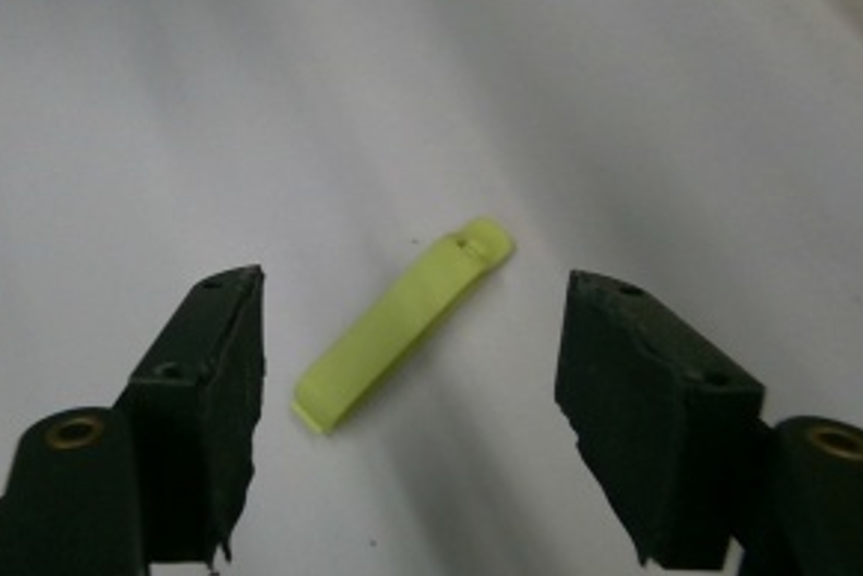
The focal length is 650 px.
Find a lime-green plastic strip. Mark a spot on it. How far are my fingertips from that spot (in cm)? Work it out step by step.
Where the fingertips would meet: at (400, 304), depth ≈ 11.2 cm
Lime-green plastic strip: at (440, 280), depth ≈ 15.0 cm
Forward = object depth − fingertip depth = 15.0 − 11.2 = 3.8 cm
Right of the fingertips ≈ 1.2 cm
Down from the fingertips ≈ -0.3 cm
Distance = √(forward² + right² + down²) = √(3.8² + 1.2² + (-0.3)²) = 4.0 cm
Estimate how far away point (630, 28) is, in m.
0.184
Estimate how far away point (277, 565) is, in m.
0.145
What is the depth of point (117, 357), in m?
0.167
